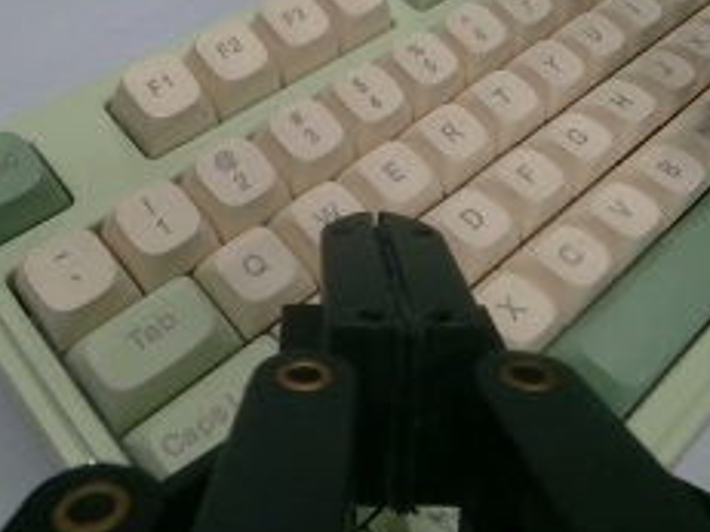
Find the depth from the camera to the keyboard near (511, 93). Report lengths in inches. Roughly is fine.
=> Its depth is about 6 in.
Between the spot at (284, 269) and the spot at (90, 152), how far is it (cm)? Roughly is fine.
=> I get 5 cm.
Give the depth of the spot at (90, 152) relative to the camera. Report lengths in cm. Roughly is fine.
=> It's 14 cm away.
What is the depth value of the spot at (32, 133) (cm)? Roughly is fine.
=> I'd say 14 cm.
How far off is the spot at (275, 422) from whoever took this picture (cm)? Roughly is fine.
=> Roughly 6 cm from the viewpoint.
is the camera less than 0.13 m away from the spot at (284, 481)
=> Yes.
